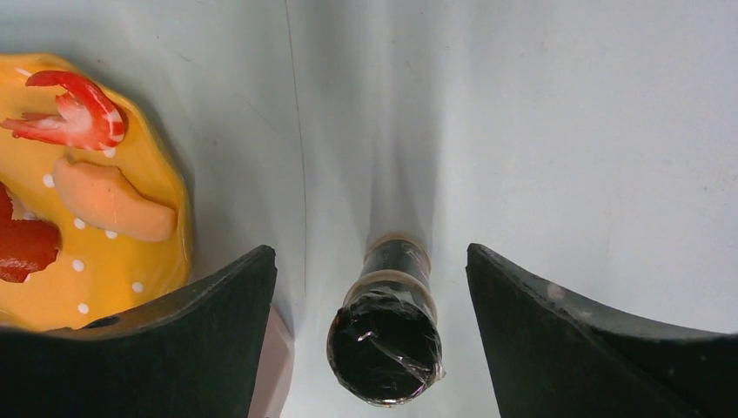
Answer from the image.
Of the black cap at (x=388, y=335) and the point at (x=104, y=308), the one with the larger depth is the point at (x=104, y=308).
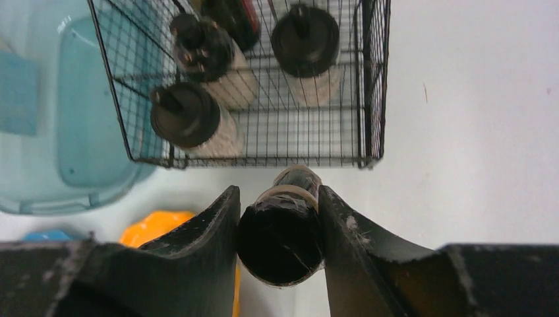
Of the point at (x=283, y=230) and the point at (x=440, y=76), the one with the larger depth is the point at (x=440, y=76).
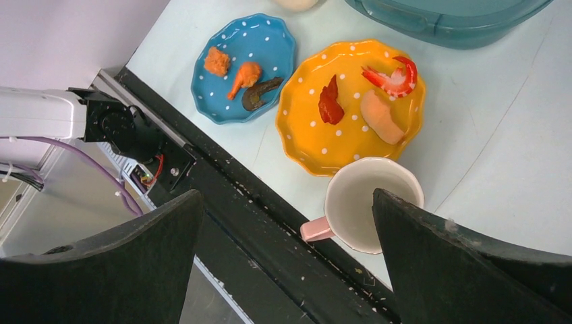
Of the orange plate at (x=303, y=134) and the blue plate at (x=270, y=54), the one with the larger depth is the blue plate.
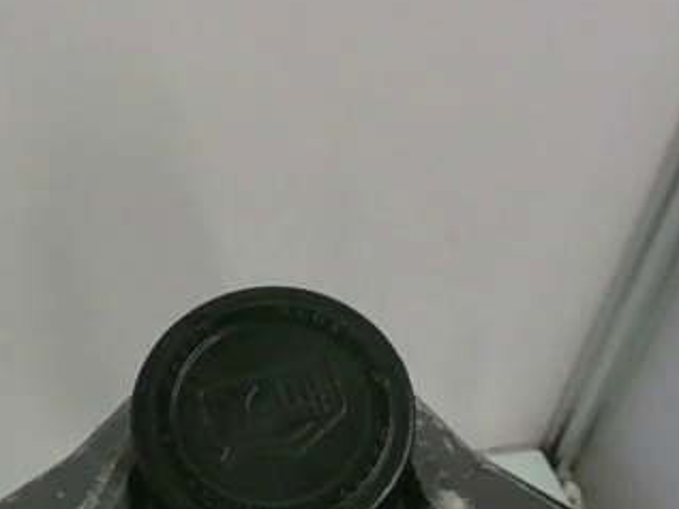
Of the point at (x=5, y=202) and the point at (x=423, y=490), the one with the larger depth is the point at (x=5, y=202).
